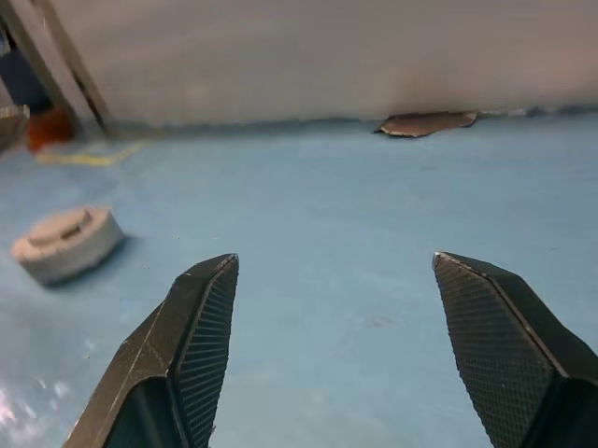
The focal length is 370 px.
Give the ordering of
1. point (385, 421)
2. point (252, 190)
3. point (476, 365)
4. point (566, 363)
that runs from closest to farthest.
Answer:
point (566, 363) < point (476, 365) < point (385, 421) < point (252, 190)

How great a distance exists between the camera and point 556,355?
0.202 feet

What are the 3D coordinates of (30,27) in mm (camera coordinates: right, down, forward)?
(-581, -436, 807)

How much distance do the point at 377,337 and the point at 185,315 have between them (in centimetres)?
17.8

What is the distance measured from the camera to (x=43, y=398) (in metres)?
0.231

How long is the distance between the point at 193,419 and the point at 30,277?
1.224ft

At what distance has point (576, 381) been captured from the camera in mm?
58

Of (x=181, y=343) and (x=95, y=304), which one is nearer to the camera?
(x=181, y=343)

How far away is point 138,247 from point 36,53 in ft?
2.534

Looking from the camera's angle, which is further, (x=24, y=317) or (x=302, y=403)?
(x=24, y=317)

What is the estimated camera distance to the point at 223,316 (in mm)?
87

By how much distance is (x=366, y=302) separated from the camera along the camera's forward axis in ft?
0.821

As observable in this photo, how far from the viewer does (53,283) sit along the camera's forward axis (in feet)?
1.119

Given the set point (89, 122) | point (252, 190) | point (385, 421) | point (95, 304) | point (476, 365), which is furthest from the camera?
point (89, 122)

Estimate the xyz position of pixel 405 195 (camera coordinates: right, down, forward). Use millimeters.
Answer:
(108, -28, 354)

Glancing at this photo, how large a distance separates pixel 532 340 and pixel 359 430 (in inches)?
5.59

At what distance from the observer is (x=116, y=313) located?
28.9 centimetres

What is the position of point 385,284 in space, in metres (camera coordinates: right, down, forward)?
(0.065, 0.042, 0.261)

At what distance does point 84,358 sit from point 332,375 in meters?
0.173

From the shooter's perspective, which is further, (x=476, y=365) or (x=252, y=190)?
(x=252, y=190)

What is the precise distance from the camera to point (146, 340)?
0.218ft

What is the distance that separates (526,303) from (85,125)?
3.400 feet

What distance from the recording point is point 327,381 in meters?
0.207
